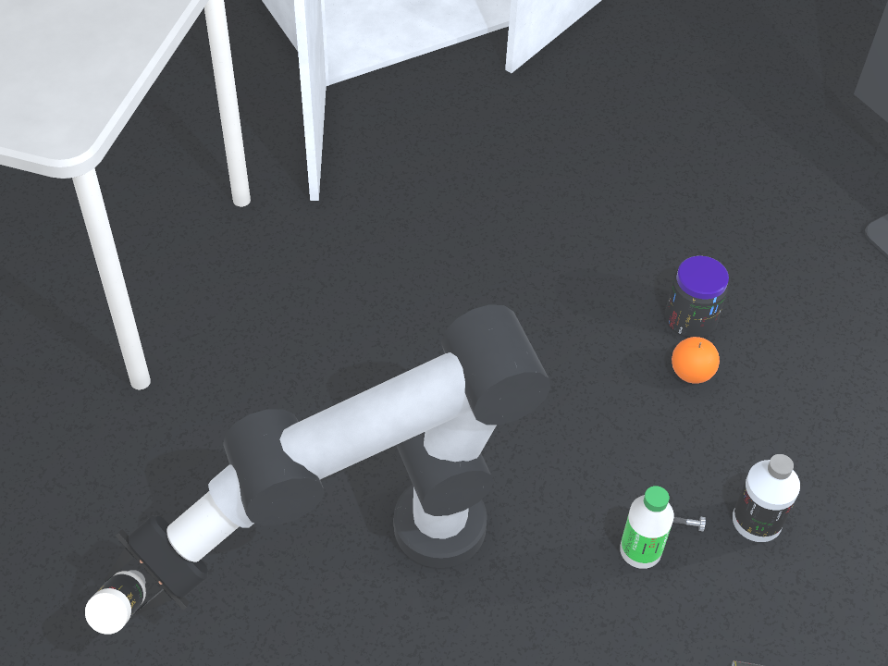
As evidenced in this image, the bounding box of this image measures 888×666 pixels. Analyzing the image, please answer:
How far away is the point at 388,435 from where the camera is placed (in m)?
1.456

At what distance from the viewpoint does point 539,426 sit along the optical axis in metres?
1.818

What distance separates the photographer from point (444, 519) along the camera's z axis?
1.624 m

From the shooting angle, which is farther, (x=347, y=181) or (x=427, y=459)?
(x=347, y=181)

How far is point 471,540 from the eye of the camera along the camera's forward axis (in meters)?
1.664

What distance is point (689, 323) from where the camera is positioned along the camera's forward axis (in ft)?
6.213

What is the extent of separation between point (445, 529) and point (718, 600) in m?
0.365

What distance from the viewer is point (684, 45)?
7.682ft

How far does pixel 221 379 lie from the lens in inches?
72.99

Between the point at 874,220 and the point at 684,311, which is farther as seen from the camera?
the point at 874,220

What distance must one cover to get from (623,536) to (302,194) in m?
0.793

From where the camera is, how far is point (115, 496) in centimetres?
173.1

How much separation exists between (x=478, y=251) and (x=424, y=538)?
53.9cm

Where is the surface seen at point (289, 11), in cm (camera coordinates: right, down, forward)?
(-27.1, -56.6, 225.8)

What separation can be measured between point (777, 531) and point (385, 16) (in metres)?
1.200

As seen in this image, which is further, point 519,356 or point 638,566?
point 638,566

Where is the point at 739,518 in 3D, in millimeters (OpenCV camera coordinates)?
(393, 247, 1705)
